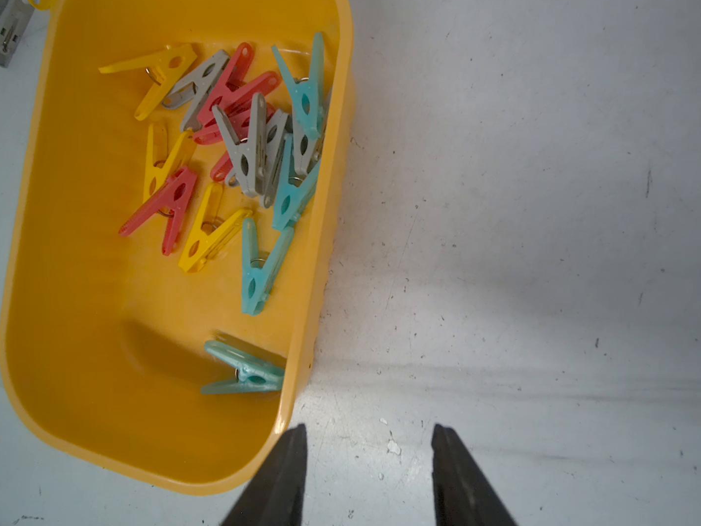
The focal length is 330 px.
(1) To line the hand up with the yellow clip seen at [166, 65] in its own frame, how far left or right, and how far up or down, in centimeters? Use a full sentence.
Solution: To center the yellow clip seen at [166, 65] on the tool axis, the gripper moves 13.4 cm to the left and 9.6 cm up.
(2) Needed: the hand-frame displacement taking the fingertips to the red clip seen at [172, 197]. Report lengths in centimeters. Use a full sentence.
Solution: For the tool tip to get to the red clip seen at [172, 197], move it 13.0 cm to the left, 2.5 cm up and 14.4 cm forward.
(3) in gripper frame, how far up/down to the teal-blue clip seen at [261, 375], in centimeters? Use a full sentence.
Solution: For the arm to point straight at the teal-blue clip seen at [261, 375], its up/down shift in the tool frame is 6.2 cm down.
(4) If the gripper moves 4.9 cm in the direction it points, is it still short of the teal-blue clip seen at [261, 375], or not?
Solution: yep
